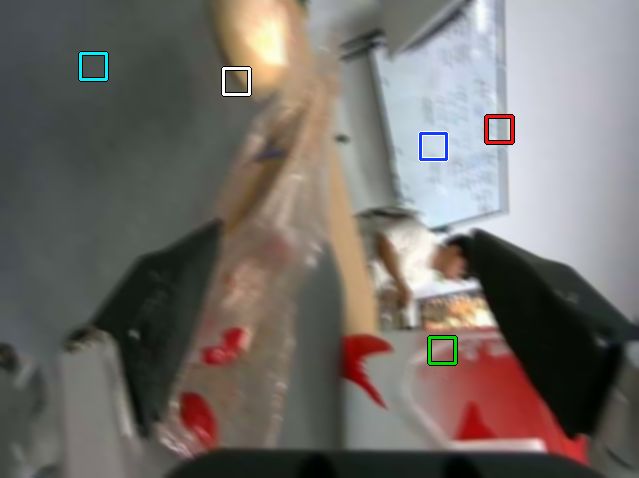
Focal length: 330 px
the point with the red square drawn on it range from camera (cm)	275.4
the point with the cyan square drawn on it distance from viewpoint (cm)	16.8
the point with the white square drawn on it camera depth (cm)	31.7
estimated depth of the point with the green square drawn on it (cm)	43.3
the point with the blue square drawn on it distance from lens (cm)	301.9
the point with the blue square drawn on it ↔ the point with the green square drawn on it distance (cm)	284.7
